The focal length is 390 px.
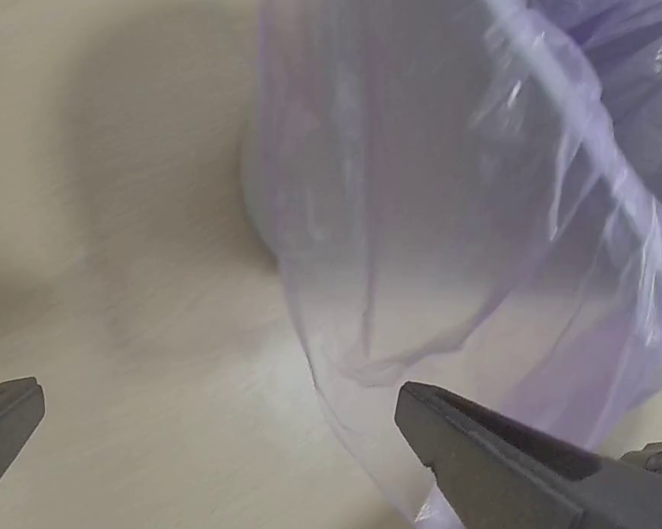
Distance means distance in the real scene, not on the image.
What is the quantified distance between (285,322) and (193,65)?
0.213 metres

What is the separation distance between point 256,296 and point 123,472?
0.151 meters

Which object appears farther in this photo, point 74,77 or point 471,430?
point 74,77

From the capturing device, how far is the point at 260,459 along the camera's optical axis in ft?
0.876

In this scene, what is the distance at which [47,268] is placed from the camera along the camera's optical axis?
212 millimetres

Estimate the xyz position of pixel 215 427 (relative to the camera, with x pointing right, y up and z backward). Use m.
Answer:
(-0.073, -0.113, -0.255)

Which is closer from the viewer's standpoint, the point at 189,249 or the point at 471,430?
the point at 471,430

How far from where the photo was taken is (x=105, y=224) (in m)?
0.232

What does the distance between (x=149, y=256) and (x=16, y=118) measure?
0.144m

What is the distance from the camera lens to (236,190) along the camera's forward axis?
0.278 meters

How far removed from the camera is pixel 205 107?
27.4 centimetres

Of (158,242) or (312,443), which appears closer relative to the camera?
(158,242)

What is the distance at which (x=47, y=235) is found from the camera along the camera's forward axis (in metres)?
0.213

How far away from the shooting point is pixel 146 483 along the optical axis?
0.230 metres

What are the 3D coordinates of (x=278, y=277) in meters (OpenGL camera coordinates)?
(-0.038, -0.010, -0.286)

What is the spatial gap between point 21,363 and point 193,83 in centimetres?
24.0

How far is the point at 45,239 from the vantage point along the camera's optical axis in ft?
0.697

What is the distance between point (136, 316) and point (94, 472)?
110 mm

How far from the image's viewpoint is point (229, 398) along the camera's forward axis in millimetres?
261

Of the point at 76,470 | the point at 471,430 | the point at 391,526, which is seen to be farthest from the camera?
the point at 391,526

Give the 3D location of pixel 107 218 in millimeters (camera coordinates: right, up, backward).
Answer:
(-148, 28, -233)

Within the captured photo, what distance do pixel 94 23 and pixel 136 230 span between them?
180 mm

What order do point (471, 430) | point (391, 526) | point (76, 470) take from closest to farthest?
1. point (471, 430)
2. point (76, 470)
3. point (391, 526)
